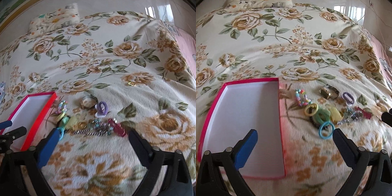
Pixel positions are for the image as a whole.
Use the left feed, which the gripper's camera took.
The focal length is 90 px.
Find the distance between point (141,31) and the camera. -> Approx. 47.1 centimetres
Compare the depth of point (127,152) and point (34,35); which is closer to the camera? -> Point (127,152)
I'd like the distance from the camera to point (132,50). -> Approx. 51.6 centimetres
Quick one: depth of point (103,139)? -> Approx. 19.7 centimetres
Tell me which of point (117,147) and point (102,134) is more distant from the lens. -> Point (102,134)
